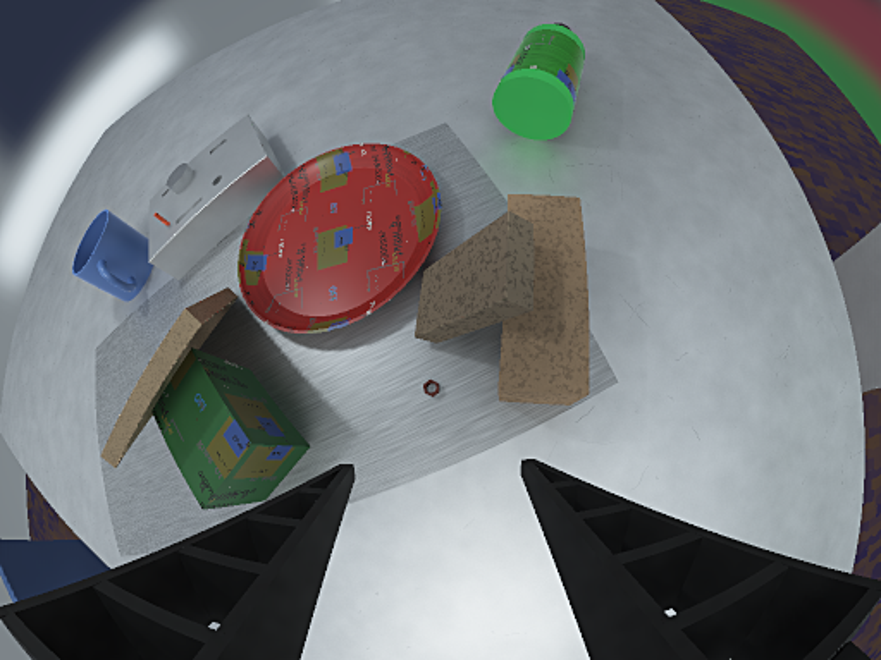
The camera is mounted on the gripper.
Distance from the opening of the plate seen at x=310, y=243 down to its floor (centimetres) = 1.5
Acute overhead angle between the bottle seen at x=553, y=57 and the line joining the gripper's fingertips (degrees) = 67
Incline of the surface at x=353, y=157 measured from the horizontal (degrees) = 41
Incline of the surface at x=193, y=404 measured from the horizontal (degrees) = 0
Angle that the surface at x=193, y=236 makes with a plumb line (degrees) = 0
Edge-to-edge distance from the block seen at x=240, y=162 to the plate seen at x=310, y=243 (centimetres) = 0.9
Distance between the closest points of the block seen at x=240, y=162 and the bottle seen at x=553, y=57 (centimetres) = 21.0
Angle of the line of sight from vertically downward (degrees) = 21
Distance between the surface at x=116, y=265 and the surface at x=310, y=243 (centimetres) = 26.7
